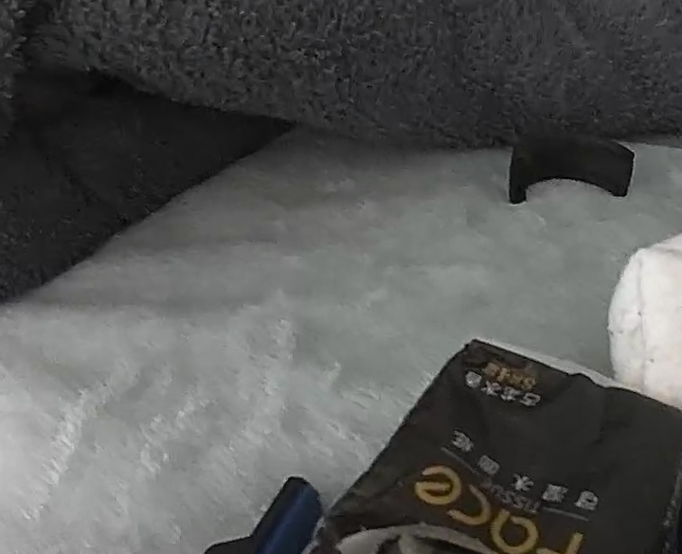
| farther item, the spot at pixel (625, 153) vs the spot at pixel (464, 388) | the spot at pixel (625, 153) |
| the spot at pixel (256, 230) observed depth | 21.3 cm |
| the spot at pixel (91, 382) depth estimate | 15.7 cm |
